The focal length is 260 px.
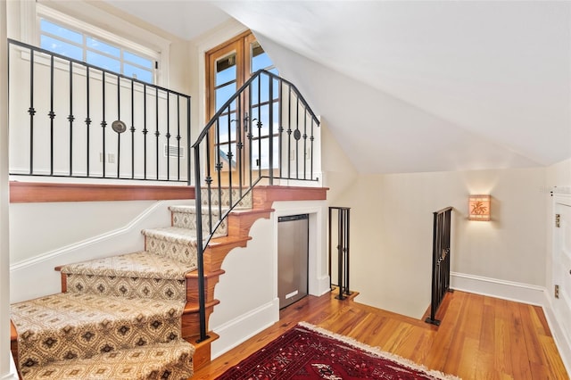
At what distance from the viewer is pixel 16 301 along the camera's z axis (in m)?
1.77

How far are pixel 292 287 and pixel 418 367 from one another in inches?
49.2

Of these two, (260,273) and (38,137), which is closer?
(260,273)

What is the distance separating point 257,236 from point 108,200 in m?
1.41

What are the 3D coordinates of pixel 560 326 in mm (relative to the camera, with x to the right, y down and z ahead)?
(2051, 1021, 1954)

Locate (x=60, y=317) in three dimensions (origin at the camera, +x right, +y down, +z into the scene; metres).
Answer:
(-1.33, 0.75, 1.55)

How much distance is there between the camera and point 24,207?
1925 mm

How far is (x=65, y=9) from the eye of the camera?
2.93 metres

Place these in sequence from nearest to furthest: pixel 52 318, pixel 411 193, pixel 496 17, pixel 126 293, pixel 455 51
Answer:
pixel 496 17 → pixel 455 51 → pixel 52 318 → pixel 126 293 → pixel 411 193

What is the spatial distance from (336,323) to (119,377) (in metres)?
1.59

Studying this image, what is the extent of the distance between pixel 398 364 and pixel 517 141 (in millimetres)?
1901

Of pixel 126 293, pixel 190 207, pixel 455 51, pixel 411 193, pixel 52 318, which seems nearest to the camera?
pixel 455 51

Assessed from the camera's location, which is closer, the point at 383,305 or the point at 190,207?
the point at 190,207

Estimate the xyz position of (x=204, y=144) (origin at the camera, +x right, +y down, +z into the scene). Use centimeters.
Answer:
(-126, -70, 410)

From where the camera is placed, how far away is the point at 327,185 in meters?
3.01

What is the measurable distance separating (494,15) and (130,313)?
2259 mm

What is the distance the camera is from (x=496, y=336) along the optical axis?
6.82 ft

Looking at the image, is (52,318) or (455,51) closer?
(455,51)

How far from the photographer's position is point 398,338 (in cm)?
202

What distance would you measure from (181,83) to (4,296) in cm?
383

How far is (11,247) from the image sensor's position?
186cm

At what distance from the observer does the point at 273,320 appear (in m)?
2.24

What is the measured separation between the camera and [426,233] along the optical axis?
334cm
